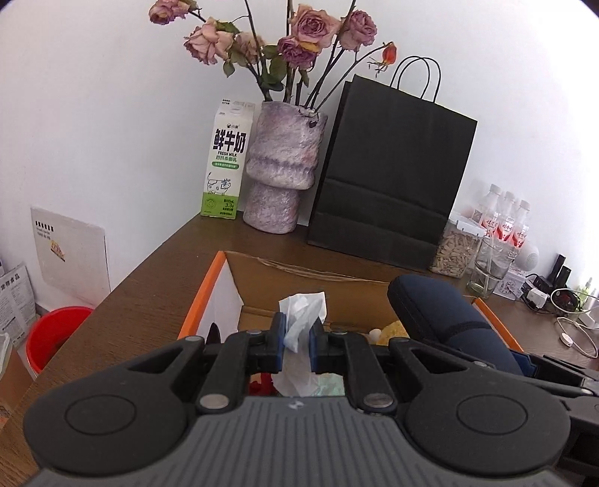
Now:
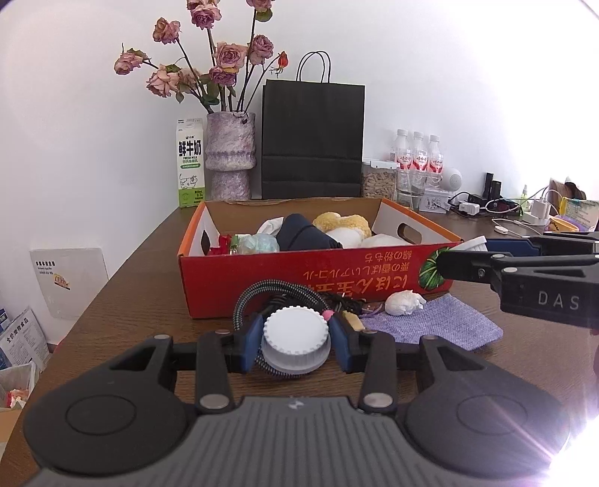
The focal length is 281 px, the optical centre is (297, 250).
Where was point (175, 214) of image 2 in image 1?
[192, 223]
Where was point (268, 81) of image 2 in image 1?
[356, 77]
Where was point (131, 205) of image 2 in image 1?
[146, 190]
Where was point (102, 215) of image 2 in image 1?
[110, 192]
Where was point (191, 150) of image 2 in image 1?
[231, 144]
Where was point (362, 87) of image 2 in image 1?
[474, 122]
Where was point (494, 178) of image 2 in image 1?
[565, 263]
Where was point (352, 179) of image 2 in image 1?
[430, 238]
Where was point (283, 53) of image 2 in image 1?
[390, 44]
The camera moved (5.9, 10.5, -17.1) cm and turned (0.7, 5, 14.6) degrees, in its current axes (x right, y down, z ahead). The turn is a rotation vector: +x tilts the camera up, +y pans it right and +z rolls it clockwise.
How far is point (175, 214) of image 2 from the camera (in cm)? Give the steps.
In image 1: (192, 223)
Lens distortion: too large to triangulate
Depth ≈ 63.9 cm
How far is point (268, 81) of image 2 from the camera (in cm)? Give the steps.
In image 1: (356, 77)
Lens distortion: too large to triangulate
Depth ≈ 59.4 cm
